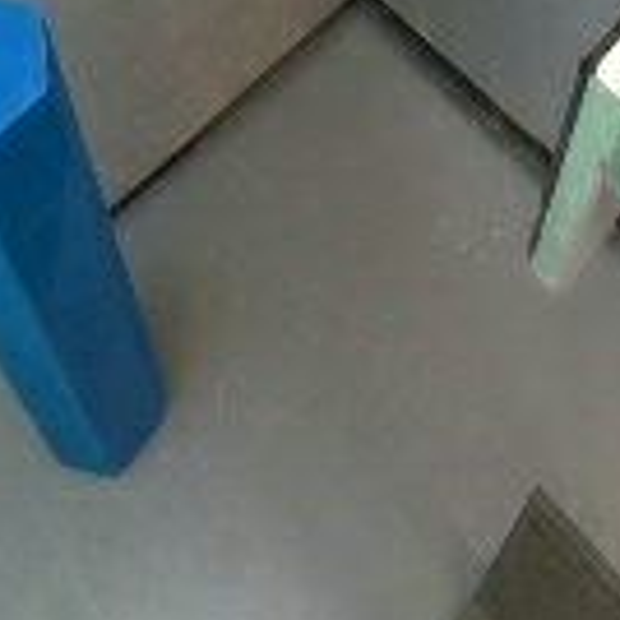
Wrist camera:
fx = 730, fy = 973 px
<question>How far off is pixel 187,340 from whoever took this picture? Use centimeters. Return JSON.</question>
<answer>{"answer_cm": 32.4}</answer>
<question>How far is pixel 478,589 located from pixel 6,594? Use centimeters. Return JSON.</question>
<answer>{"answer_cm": 17.8}</answer>
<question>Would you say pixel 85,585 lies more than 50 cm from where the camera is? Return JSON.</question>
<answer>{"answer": false}</answer>
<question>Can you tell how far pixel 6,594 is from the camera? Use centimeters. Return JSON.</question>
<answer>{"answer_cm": 28.6}</answer>
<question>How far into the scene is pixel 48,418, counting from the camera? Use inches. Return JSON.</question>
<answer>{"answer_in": 10.7}</answer>
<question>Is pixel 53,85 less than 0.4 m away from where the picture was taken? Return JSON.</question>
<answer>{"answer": true}</answer>
